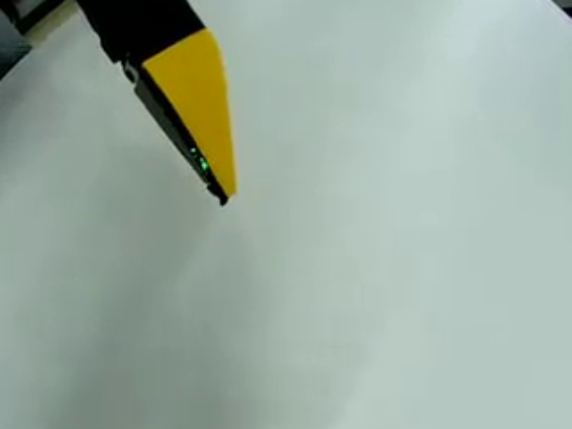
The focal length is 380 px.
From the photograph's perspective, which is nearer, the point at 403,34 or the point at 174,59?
the point at 174,59

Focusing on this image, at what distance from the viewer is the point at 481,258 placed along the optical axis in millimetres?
180

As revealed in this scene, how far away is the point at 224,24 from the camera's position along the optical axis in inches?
8.15

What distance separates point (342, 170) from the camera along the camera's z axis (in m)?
0.18

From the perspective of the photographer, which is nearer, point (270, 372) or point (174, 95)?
point (174, 95)

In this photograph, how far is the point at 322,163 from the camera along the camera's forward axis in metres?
0.18

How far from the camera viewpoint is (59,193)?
152 millimetres

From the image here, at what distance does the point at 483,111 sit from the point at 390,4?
0.10 metres

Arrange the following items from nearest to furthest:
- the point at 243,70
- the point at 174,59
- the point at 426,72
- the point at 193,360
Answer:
the point at 174,59 < the point at 193,360 < the point at 243,70 < the point at 426,72

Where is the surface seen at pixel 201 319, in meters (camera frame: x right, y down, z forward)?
(-0.034, 0.041, 0.143)

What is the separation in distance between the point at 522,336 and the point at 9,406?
256 millimetres

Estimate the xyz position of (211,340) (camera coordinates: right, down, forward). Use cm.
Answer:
(-2.9, 5.0, 14.1)

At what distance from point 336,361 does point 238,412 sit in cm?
4.6

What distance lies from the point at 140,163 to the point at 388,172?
119 millimetres

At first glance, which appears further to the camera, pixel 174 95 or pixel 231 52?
pixel 231 52

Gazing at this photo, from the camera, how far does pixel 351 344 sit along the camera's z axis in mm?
151

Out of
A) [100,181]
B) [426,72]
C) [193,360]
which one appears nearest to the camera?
[193,360]

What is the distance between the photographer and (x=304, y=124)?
18.7 centimetres

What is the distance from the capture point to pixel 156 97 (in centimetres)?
9.3

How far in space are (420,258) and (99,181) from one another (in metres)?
0.15

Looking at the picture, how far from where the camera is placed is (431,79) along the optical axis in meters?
0.22

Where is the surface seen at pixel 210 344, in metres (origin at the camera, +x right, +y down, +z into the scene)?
(-0.030, 0.051, 0.140)

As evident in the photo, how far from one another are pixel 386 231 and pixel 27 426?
18.4cm
